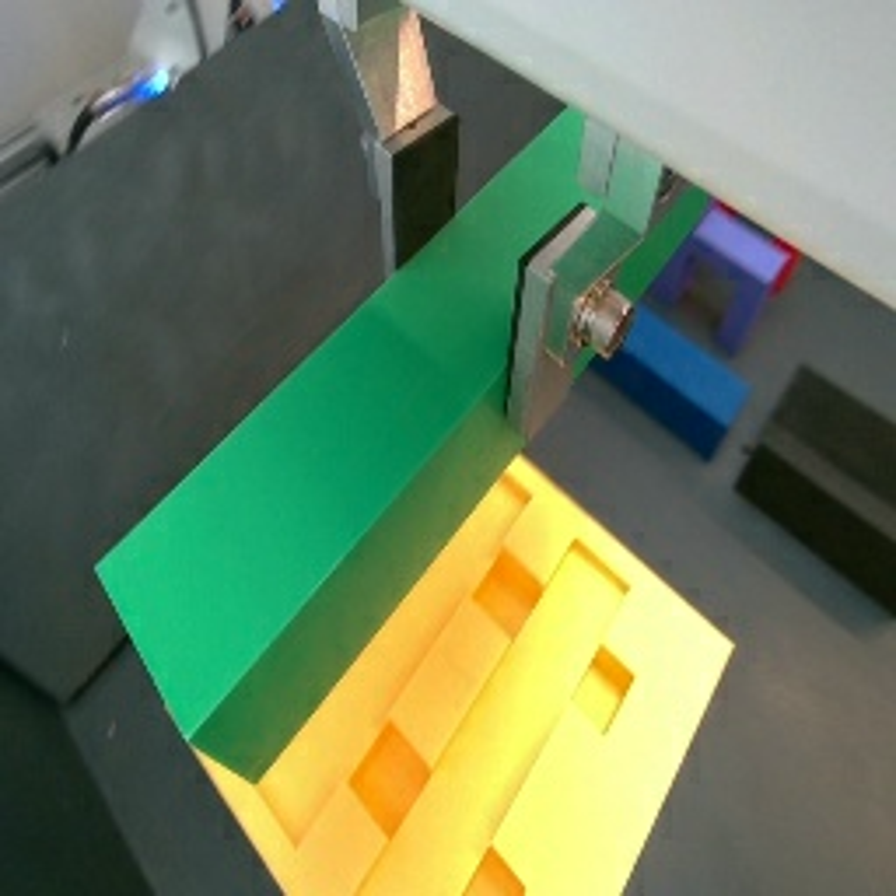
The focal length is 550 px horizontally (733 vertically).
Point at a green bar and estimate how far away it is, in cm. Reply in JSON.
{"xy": [257, 582], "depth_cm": 11.6}
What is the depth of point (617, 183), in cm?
10.9
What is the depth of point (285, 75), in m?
0.413
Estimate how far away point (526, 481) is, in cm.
35.8
